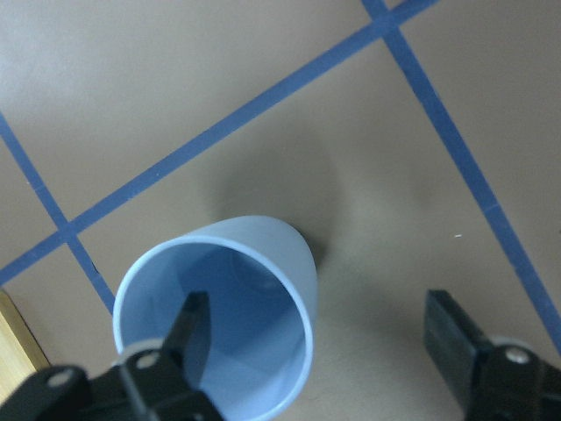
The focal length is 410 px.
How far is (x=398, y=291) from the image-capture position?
0.242 metres

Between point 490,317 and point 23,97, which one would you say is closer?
point 490,317

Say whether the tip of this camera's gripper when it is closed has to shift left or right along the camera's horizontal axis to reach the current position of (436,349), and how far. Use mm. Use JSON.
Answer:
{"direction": "right", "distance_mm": 38}

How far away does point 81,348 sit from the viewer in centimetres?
28.8

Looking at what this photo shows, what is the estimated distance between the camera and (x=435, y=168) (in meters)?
0.228

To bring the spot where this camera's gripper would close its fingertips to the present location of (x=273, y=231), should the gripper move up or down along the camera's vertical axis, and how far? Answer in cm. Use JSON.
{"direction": "up", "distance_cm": 2.8}

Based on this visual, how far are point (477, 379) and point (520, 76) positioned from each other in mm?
171

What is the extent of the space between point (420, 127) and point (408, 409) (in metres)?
0.170

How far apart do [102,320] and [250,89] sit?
0.606ft

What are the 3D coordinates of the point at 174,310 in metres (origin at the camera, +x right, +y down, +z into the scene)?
(-0.055, 0.049, 0.199)

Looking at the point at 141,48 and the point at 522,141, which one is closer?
the point at 522,141

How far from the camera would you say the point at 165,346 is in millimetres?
112

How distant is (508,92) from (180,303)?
0.202 meters

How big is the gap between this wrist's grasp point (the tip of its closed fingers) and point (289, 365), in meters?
0.038

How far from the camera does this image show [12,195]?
0.913 ft

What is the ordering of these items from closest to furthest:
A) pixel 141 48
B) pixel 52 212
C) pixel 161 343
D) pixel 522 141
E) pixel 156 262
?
pixel 161 343 < pixel 156 262 < pixel 522 141 < pixel 141 48 < pixel 52 212

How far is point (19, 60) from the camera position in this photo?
0.261 m

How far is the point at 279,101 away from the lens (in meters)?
0.237

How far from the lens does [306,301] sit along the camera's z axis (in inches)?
5.88

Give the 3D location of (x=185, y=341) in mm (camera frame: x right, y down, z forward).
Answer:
(-28, 37, 114)

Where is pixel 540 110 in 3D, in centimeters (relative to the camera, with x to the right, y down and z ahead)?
(13.2, -5.2, 21.4)

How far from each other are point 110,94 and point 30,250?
0.407ft

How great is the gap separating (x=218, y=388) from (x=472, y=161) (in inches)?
6.85

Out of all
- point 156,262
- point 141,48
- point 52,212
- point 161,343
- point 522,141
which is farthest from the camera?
point 52,212

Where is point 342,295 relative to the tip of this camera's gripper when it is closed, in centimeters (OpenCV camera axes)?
(2.2, 1.3, 8.9)

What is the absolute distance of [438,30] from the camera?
217mm

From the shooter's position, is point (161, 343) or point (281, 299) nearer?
point (161, 343)
